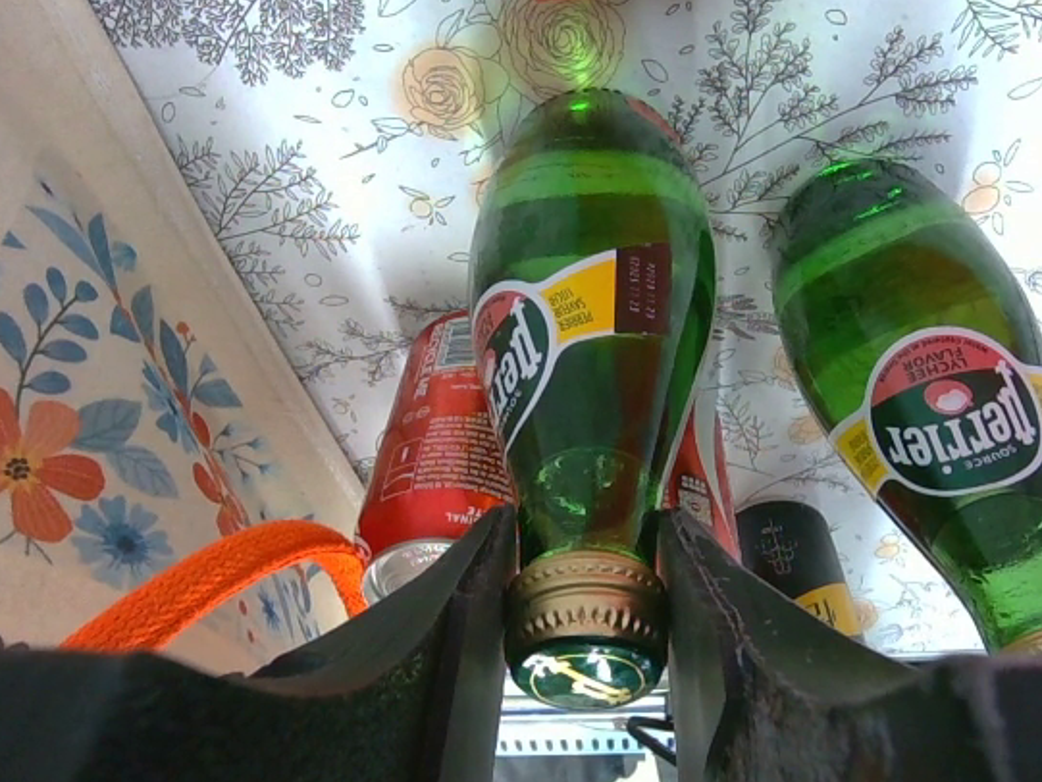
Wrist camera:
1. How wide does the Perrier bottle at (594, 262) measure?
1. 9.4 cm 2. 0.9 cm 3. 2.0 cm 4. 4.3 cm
4. 4.3 cm
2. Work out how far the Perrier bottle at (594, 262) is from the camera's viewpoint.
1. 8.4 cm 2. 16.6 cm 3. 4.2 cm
2. 16.6 cm
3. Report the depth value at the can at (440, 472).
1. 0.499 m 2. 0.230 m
2. 0.230 m
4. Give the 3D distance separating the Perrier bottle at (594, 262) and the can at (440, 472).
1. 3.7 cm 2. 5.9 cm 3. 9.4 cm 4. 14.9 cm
3. 9.4 cm
